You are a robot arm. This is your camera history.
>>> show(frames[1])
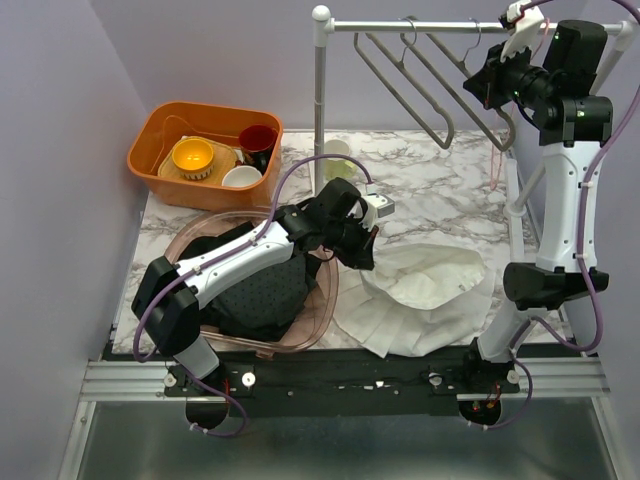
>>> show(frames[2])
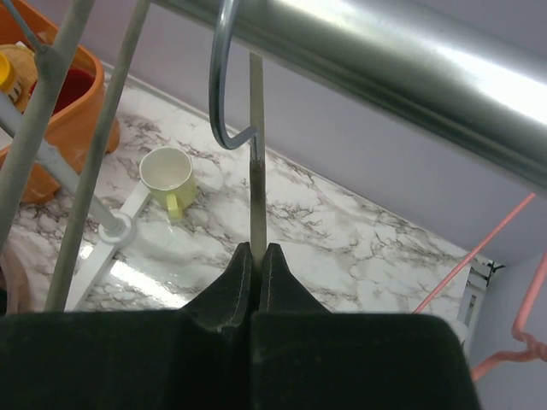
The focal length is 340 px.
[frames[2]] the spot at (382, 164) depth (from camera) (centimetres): 58.1
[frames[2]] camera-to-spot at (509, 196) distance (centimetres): 50.1
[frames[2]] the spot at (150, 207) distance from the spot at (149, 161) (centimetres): 11.6
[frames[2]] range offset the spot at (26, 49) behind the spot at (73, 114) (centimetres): 16.6
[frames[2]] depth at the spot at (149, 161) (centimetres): 54.2
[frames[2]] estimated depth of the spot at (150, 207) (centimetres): 62.6
